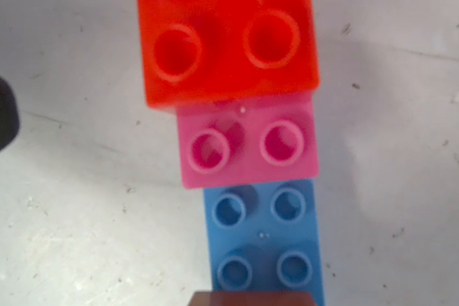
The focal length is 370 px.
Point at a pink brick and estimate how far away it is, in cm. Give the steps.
Position in the image: (248, 140)
Edges: (180, 148), (314, 134)
Size in pixels = sqrt((314 - 180)**2 + (148 - 134)**2) = 135 px
Real size ~ 3.0 cm
Distance = focal length * real size / size in pixels = 370 * 3.0 / 135 = 8.2 cm
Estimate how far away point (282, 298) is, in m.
0.092
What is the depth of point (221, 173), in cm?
8.4
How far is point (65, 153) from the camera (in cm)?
12.9
